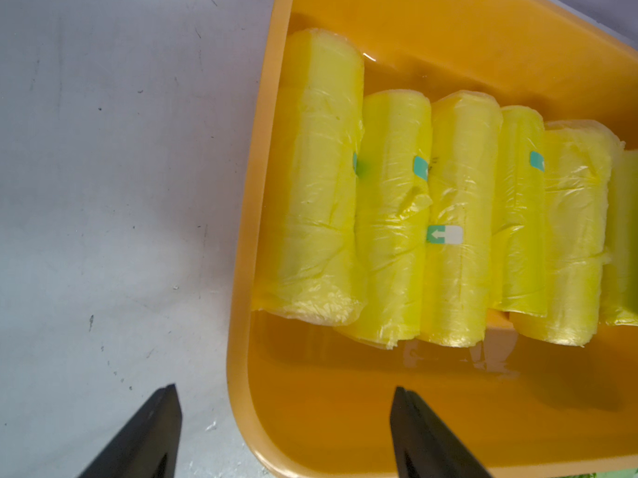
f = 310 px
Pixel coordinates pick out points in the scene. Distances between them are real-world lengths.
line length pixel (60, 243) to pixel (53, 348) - 5 centimeters
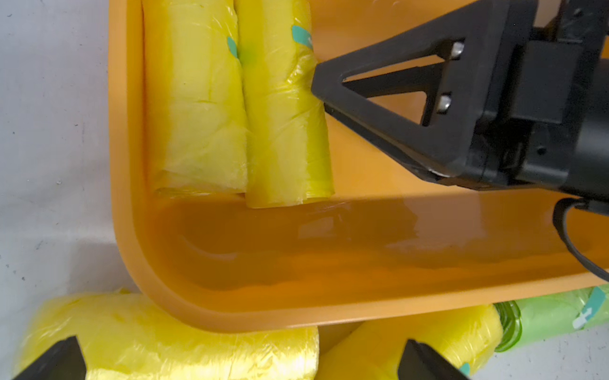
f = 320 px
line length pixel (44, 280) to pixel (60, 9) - 16 centimeters
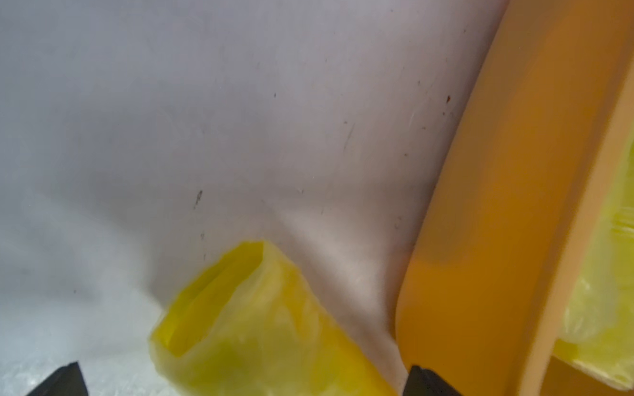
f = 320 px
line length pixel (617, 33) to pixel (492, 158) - 4 centimeters
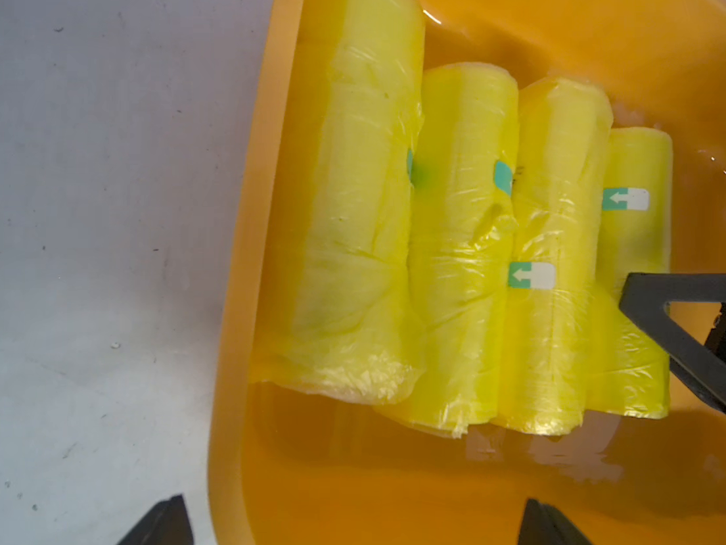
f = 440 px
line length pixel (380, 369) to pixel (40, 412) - 11 centimeters
